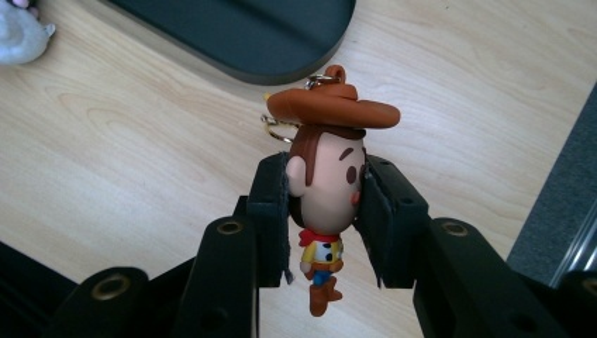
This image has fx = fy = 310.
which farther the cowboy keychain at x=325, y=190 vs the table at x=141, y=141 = The table
